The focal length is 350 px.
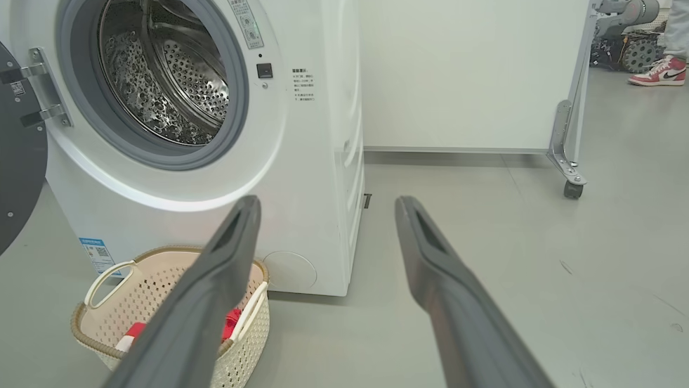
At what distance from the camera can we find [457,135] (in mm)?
1173

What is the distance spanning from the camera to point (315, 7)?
0.452 metres

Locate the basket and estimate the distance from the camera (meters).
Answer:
(98, 330), 0.540 meters

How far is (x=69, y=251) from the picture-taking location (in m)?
0.899

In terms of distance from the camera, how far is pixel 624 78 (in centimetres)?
224.6

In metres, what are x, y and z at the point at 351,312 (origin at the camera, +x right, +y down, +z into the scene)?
(0.011, 0.245, 0.716)

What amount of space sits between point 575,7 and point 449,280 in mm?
1176

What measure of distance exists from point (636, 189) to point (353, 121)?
91.4 centimetres

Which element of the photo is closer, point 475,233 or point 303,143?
point 303,143

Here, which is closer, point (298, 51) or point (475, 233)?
point (298, 51)

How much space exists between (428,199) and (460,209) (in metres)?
0.101

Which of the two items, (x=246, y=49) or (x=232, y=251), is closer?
(x=232, y=251)

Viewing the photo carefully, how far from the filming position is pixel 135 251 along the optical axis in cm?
71.2

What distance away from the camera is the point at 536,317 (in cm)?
69.5

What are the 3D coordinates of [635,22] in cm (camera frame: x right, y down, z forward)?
(184.7, -109.0, 227.0)

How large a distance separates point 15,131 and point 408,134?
102.4 cm

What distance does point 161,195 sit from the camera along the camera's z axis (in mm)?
644

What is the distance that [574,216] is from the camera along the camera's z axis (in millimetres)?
985
